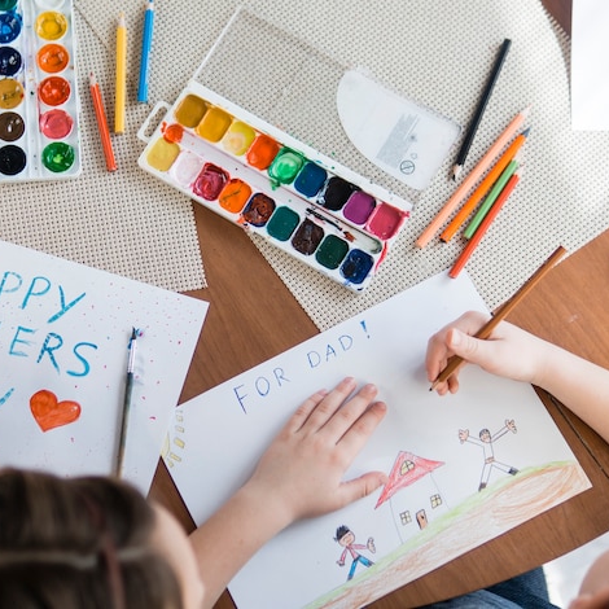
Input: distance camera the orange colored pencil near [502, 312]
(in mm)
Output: It's 898 mm away.
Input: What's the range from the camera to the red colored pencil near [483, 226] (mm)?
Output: 949 mm or so.
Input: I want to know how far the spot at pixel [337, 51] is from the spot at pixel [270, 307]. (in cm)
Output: 22.7 cm or so.
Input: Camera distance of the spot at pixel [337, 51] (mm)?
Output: Maybe 975 mm.
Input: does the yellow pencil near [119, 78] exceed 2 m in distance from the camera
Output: Nope.
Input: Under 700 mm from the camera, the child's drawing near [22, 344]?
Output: Nope.
